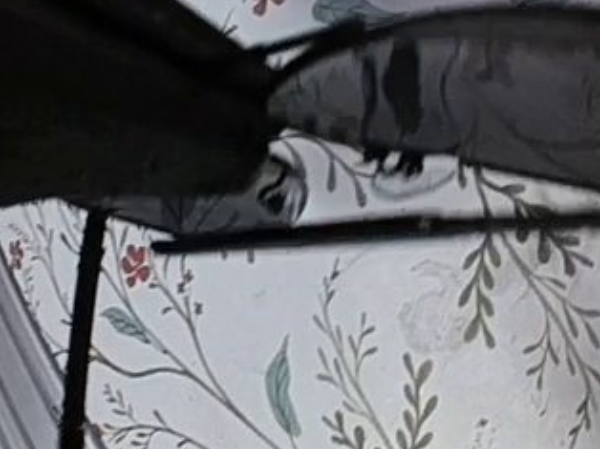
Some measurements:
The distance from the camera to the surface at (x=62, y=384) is 25.4 centimeters.
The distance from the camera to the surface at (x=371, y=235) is 16.9 centimeters.
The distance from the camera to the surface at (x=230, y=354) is 19.7 centimeters.
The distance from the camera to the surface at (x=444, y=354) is 15.4 centimeters.
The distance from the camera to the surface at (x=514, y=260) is 14.5 centimeters.
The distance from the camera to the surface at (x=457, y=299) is 15.3 centimeters.
